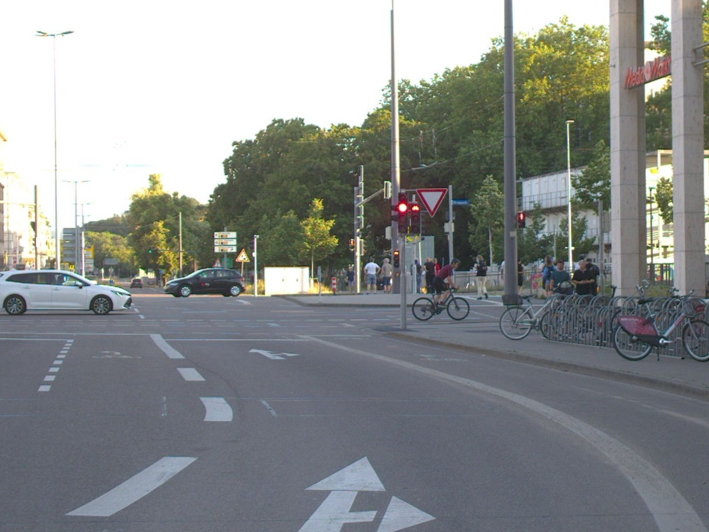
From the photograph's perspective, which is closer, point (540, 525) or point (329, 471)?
point (540, 525)

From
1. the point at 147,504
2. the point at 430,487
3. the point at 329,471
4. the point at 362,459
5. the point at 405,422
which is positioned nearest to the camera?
the point at 147,504

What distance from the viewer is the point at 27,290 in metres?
53.8

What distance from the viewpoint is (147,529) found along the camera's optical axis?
8.87 m

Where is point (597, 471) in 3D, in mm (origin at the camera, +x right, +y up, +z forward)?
(1685, -1413, 11661)

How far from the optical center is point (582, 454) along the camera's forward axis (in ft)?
42.0

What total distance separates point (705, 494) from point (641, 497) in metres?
0.46

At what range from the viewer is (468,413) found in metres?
16.4

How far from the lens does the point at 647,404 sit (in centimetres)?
1797

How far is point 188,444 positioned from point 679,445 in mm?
3936

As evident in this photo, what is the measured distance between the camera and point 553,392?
19.6 metres

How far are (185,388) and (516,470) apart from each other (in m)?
8.28

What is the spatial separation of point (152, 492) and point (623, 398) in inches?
372

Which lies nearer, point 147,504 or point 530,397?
point 147,504

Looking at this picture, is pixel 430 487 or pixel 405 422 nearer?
pixel 430 487

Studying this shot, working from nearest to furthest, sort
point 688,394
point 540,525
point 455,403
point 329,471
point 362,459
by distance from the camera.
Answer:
point 540,525 < point 329,471 < point 362,459 < point 455,403 < point 688,394

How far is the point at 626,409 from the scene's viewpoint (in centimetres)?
1727

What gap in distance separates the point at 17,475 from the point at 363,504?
8.60ft

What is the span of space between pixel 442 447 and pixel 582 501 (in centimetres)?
314

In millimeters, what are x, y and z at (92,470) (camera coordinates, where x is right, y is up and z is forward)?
(-1777, -1372, 11503)

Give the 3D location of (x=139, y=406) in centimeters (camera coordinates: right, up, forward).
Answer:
(-213, -138, 1681)

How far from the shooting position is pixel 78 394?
18326 millimetres

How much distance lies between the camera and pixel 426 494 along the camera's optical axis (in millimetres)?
10339
